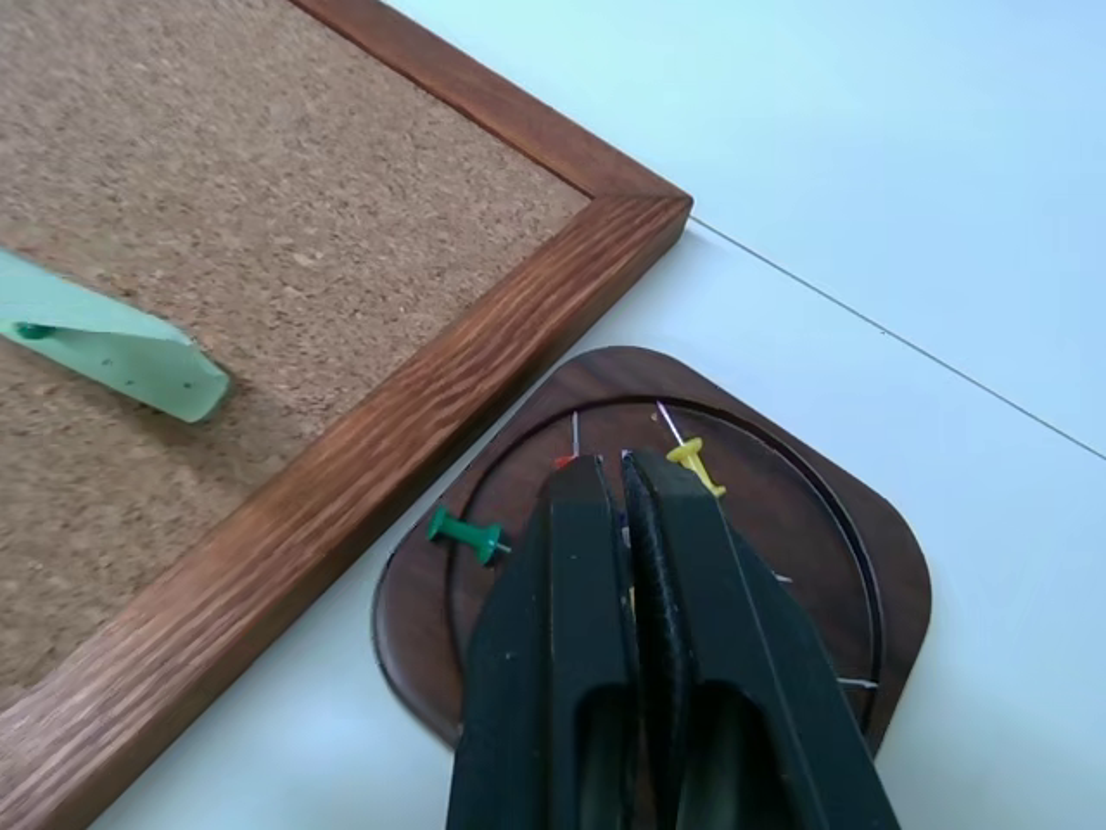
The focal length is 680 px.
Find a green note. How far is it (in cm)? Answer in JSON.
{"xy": [121, 346], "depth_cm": 13.3}
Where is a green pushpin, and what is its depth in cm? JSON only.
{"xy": [481, 540], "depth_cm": 12.9}
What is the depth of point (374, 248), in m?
0.16
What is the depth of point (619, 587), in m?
0.07
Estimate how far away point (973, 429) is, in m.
0.17
